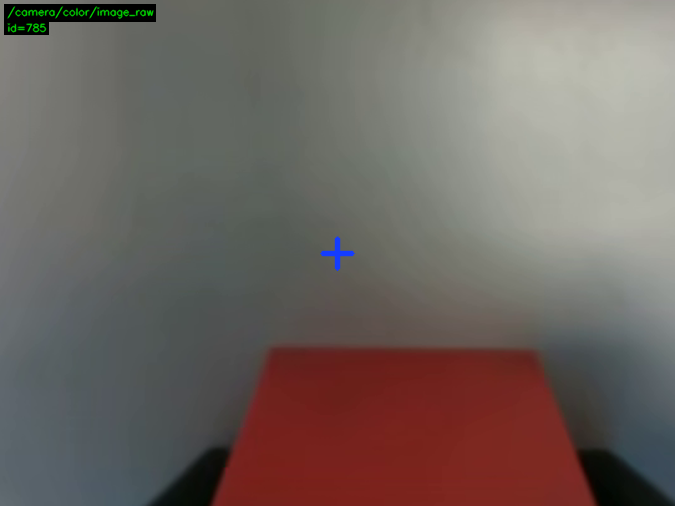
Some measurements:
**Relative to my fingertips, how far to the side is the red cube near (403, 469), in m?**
Left 0.004 m.

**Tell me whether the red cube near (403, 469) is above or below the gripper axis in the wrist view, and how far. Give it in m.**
Up 0.017 m.

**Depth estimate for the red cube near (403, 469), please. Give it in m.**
About 0.079 m.

